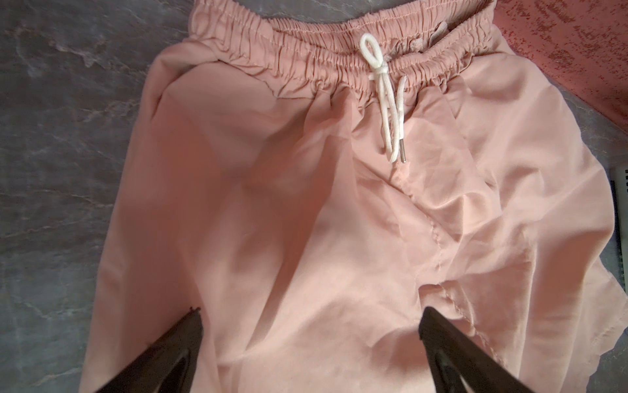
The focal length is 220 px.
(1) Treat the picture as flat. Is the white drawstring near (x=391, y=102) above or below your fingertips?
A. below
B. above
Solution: B
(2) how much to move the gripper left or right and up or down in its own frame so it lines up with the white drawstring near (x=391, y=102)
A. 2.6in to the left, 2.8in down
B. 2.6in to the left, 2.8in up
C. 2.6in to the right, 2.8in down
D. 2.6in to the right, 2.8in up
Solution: D
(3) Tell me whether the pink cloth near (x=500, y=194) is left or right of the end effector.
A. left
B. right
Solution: B
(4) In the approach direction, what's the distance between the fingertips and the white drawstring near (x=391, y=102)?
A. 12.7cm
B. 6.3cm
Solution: A
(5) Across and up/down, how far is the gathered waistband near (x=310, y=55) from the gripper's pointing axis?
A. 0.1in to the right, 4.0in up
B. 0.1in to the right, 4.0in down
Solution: A
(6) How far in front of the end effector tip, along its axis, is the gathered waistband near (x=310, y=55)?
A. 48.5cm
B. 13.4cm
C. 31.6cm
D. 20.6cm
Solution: B
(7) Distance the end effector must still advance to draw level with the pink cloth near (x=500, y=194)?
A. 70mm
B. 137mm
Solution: B
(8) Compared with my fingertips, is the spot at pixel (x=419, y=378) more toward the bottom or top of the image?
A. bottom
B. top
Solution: A
